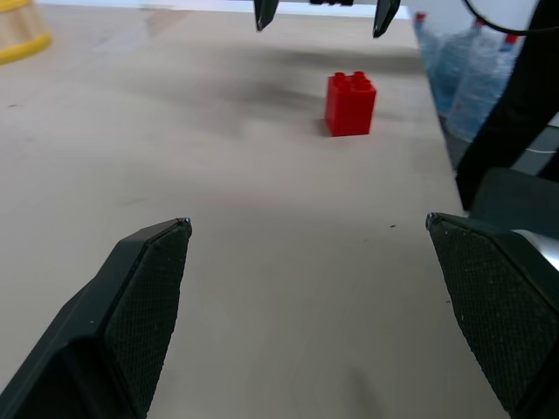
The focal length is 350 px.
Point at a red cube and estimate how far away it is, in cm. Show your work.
Pixel: (352, 93)
Endpoints: (347, 134), (353, 74)
Size in the image = √((353 − 347)² + (134 − 74)²) = 60 px
Actual size ≈ 4.6 cm
Distance = focal length × actual size / size in the image = 350 × 4.6 / 60 = 26.8 cm
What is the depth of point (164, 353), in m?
0.079
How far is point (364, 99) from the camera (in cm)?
25.6
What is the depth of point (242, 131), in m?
0.294
